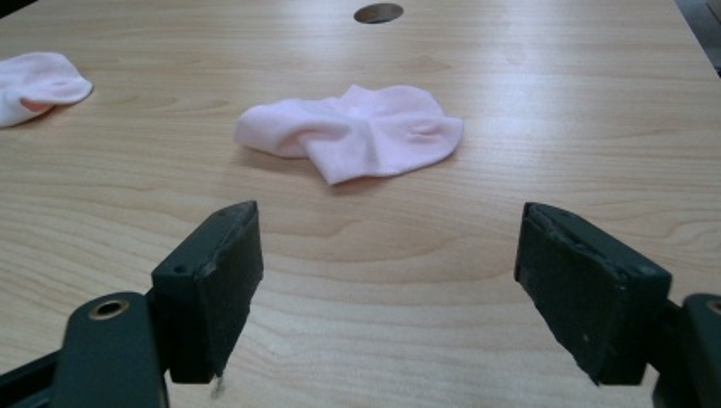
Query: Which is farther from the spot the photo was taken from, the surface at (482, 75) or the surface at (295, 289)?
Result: The surface at (482, 75).
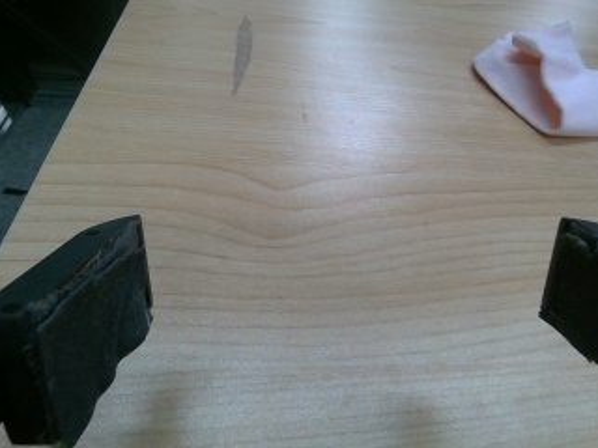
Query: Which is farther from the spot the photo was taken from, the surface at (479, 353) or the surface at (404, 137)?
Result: The surface at (404, 137).
